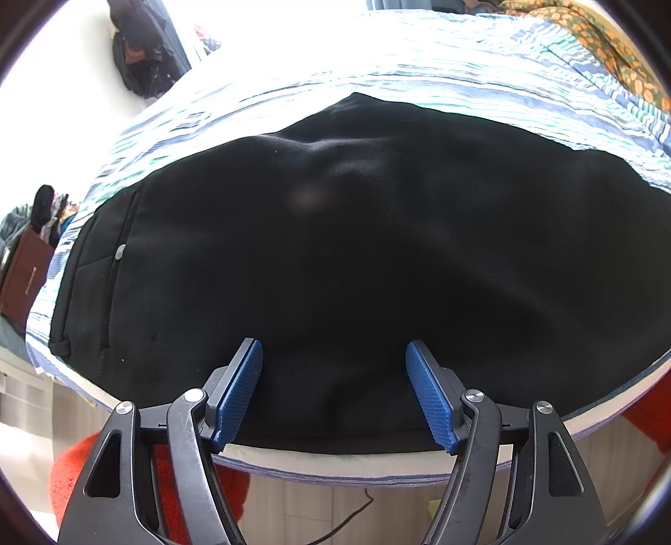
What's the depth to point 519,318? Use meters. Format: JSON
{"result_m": 0.101}

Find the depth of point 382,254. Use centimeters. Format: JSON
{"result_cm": 12.4}

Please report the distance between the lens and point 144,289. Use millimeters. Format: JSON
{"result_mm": 144}

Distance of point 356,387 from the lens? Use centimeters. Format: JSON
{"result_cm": 10.5}

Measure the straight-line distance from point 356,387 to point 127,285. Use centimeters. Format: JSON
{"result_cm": 17.5}

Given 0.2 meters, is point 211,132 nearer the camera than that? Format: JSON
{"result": false}

